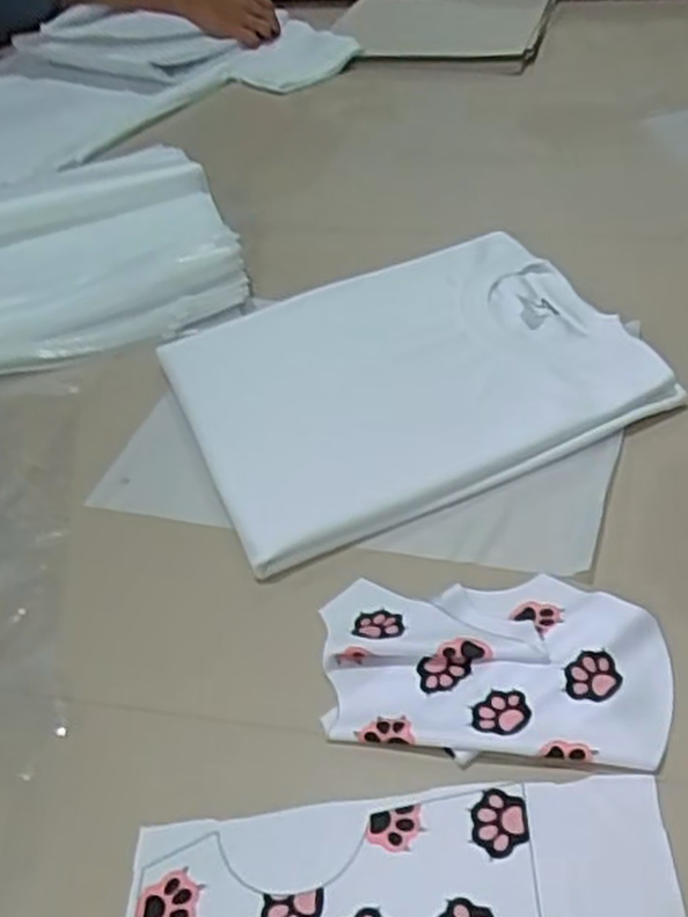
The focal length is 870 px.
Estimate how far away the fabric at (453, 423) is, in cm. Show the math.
Edges: (212, 480), (619, 318)
True span ≈ 38.8 cm
Apparent span = √((619 − 212)² + (480 − 318)²) = 438 px
Distance = focal length × true span ÷ apparent span = 870 × 38.8 ÷ 438 = 77.1 cm
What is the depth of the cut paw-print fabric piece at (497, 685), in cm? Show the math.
Edges: (322, 659), (674, 681)
True span ≈ 22.6 cm
Apparent span = √((674 − 322)² + (681 − 659)²) = 353 px
Distance = focal length × true span ÷ apparent span = 870 × 22.6 ÷ 353 = 55.7 cm
